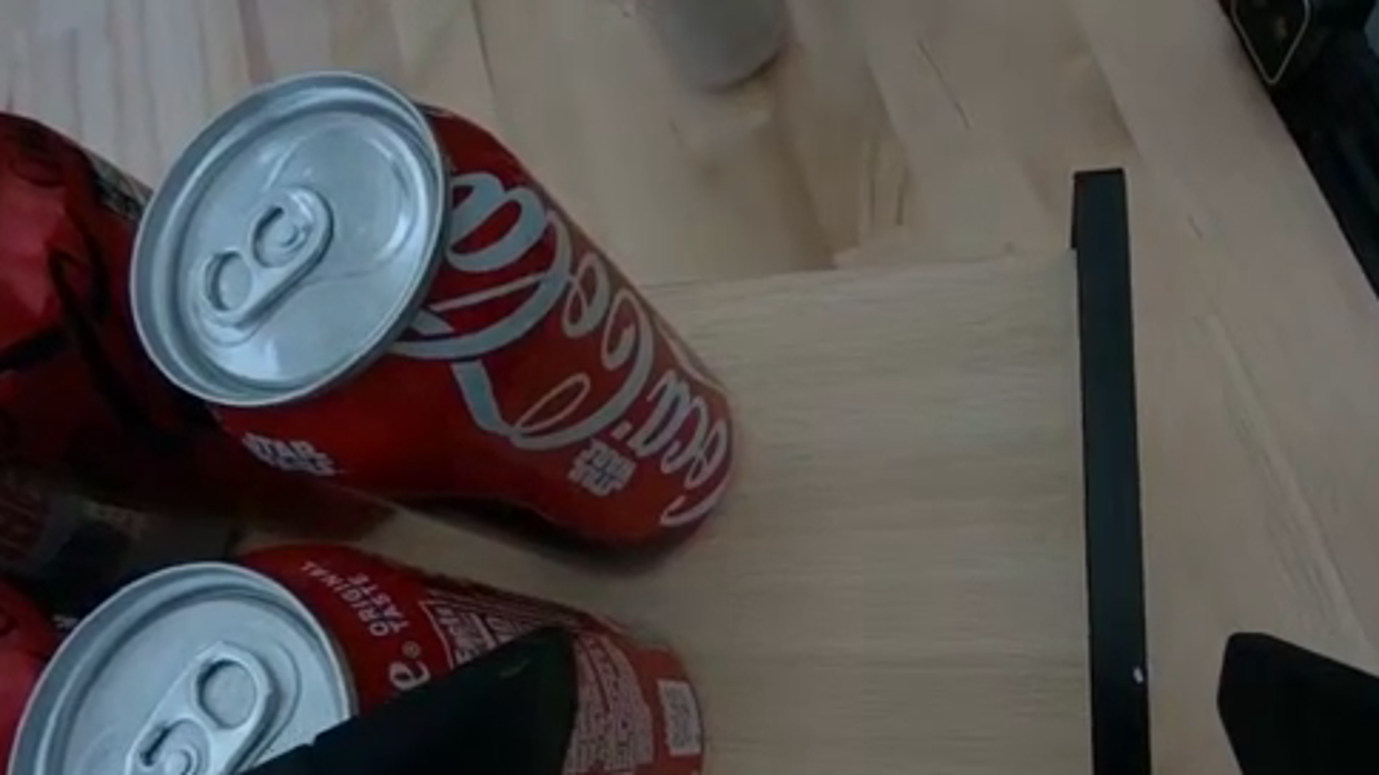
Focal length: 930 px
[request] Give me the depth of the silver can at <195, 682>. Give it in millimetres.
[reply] Approximately 119mm
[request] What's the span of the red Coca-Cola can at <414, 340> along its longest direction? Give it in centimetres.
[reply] Approximately 10.9cm
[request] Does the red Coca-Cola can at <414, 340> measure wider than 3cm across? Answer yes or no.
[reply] Yes
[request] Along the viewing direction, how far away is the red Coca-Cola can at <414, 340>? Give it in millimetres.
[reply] Approximately 128mm
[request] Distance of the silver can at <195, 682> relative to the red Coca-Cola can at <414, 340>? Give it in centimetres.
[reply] Approximately 5.3cm
